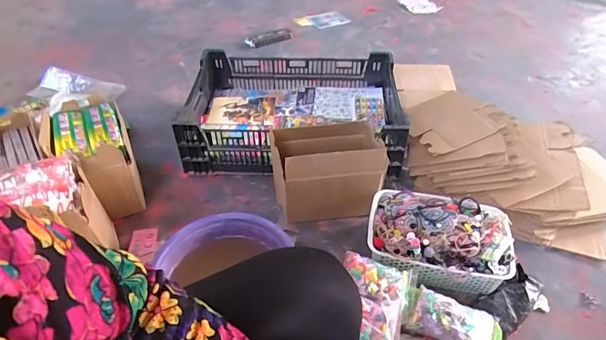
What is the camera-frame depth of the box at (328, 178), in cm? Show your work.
Edge pixels: (272, 168), (387, 168)
Real size across the line of sight ≈ 28.0 cm
Apparent size = 387 − 272 = 115 px
Focal length ≈ 410 px
Distance from the camera = focal length × real size ÷ apparent size = 410 × 28.0 ÷ 115 = 99.8 cm
